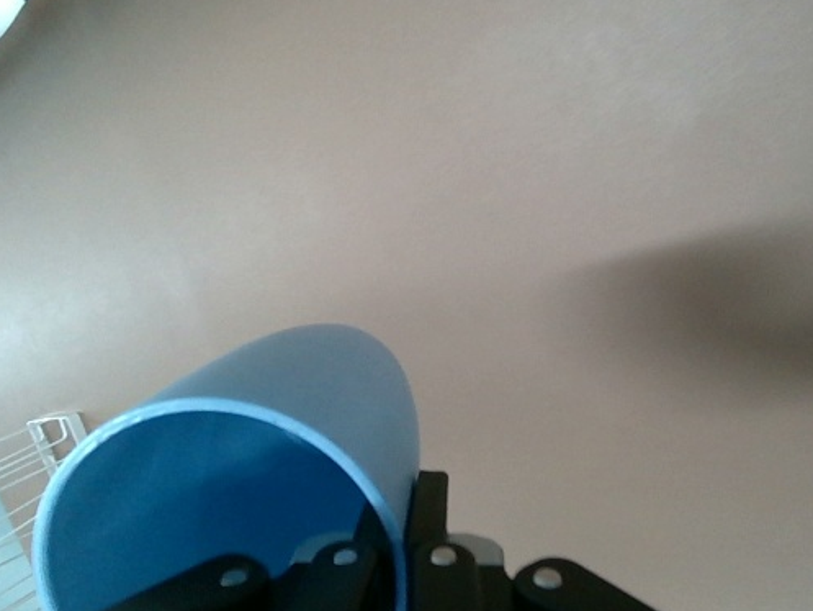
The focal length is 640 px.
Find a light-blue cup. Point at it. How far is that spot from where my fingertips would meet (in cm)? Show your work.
Where the fingertips would meet: at (413, 510), depth ≈ 16.4 cm
Light-blue cup: at (257, 457), depth ≈ 19.3 cm
Ahead = object depth − fingertip depth = 19.3 − 16.4 = 2.9 cm
Right of the fingertips ≈ -5.0 cm
Down from the fingertips ≈ -0.5 cm
Distance = √(ahead² + right² + down²) = √(2.9² + (-5.0)² + (-0.5)²) = 5.8 cm
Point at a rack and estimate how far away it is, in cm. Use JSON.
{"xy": [20, 466], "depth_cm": 93.8}
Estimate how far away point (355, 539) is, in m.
0.126
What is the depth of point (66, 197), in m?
0.659
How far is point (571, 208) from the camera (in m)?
0.353
